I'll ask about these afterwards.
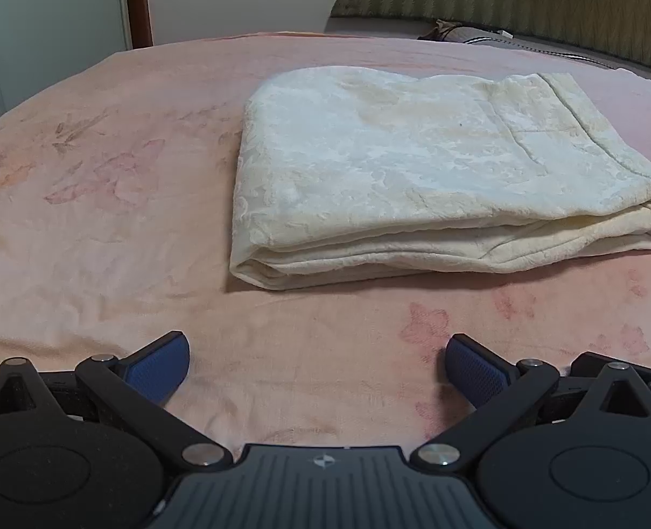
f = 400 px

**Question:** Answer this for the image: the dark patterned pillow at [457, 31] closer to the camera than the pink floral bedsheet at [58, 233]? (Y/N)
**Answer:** N

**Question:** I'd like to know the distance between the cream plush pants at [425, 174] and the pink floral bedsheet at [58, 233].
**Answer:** Roughly 0.206 meters

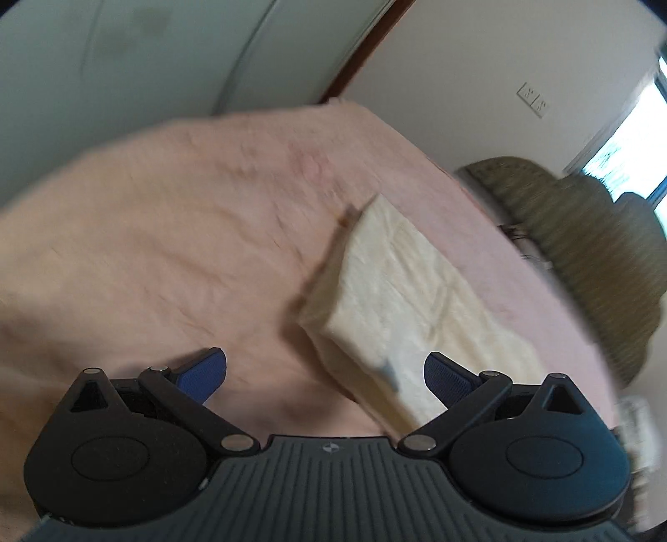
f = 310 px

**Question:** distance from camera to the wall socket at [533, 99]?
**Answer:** Roughly 1.090 meters

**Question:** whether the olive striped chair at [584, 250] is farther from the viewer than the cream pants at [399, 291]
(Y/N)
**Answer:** Y

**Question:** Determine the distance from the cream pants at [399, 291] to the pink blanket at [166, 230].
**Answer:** Roughly 0.165 meters

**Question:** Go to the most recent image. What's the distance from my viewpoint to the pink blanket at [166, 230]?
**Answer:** Roughly 0.171 meters

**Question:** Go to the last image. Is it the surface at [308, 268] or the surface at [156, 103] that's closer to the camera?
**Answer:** The surface at [308, 268]

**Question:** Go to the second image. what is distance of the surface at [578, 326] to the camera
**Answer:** Roughly 1.507 meters

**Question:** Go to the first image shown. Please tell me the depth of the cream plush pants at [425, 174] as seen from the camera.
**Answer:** Roughly 0.180 meters

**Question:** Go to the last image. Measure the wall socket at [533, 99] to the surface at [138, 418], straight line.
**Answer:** Roughly 1.730 meters

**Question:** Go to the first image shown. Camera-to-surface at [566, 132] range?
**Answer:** Roughly 0.253 meters

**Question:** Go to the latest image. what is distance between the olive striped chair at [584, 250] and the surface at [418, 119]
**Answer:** Roughly 1.156 meters

